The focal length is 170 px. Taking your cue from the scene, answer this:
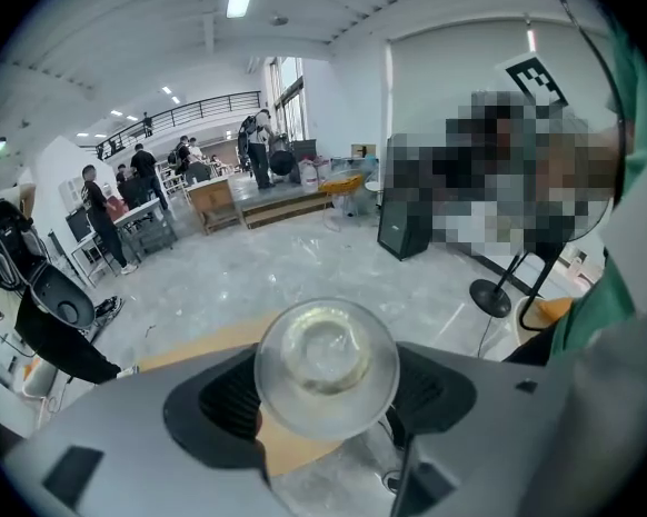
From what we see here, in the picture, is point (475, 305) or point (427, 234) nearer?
point (475, 305)

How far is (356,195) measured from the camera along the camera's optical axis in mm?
2369

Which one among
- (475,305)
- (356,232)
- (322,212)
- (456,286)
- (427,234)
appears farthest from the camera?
(322,212)

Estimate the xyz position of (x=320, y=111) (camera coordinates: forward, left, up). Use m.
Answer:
(2.974, 0.059, 3.224)

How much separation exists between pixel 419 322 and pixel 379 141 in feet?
8.133

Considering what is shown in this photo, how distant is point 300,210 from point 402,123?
2082mm

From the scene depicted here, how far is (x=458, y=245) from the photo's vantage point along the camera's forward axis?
1712mm

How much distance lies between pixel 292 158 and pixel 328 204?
129.9 cm

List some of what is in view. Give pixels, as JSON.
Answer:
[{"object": "container", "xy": [327, 364]}]

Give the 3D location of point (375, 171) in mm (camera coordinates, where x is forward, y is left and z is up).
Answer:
(2327, -788, 1324)

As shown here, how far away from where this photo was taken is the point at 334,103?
2552 millimetres

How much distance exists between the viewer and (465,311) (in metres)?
1.070

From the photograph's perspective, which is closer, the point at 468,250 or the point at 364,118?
the point at 468,250

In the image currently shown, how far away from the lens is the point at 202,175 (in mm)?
2229

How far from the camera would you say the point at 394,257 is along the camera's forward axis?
5.507ft

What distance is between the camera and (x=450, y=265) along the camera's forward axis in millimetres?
1519

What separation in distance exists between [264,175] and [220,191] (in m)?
1.326

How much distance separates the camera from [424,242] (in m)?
1.625
